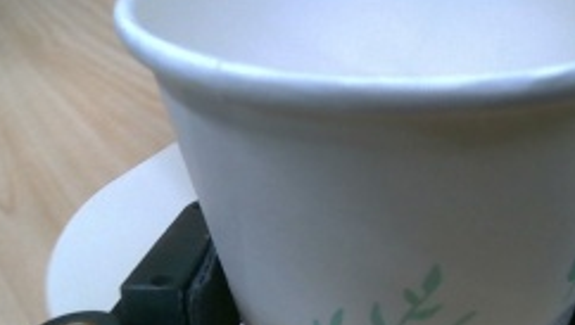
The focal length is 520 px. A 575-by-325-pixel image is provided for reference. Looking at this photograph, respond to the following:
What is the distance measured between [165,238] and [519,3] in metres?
0.07

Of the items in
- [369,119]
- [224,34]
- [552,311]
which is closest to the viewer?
[369,119]

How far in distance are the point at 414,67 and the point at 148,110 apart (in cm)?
20.4

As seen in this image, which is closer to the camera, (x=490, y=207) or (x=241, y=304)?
(x=490, y=207)

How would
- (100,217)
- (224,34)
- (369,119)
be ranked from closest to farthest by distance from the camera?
1. (369,119)
2. (224,34)
3. (100,217)

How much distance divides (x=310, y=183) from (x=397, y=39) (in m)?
0.05

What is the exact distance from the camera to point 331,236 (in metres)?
0.05

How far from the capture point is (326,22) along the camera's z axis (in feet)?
0.30

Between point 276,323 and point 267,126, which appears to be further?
point 276,323

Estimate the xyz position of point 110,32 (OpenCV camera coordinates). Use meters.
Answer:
(-0.104, -0.078, 0.327)

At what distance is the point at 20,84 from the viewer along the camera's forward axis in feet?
0.98

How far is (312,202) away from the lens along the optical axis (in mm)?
49

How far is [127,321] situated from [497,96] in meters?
0.06

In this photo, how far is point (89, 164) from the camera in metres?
0.25

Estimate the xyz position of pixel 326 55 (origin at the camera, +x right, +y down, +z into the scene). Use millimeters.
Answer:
(7, -19, 91)

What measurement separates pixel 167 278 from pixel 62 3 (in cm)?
33.3

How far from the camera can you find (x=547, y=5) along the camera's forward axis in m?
0.08

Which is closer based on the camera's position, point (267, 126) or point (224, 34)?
point (267, 126)

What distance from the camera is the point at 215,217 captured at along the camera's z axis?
0.06m

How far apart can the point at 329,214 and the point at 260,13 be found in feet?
0.16

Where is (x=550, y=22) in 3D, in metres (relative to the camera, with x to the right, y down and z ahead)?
(0.041, -0.022, 0.077)

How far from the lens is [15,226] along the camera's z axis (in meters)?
0.23

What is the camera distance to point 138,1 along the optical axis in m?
0.07
